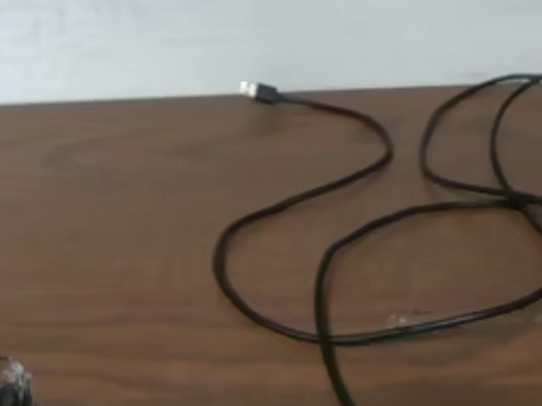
Need to know the nearer one: the spot at x=272, y=37 or the spot at x=3, y=198. spot at x=3, y=198
From this vantage point, how far off is the spot at x=220, y=119? Report lengths in inches. Just the number. 23.3
Estimate the distance from the camera to the spot at x=181, y=203. Report lengths in inches. Just the number. 19.0
Which lies at a shorter distance from the camera: the spot at x=226, y=149 or the spot at x=300, y=377? spot at x=300, y=377
From where this photo was taken, how far away is the spot at x=317, y=325? Report lengths in inches. Just the number. 14.2
Length of the straight line joining the spot at x=220, y=119 and the spot at x=317, y=325? Report lengths in inches. Just the number. 10.8
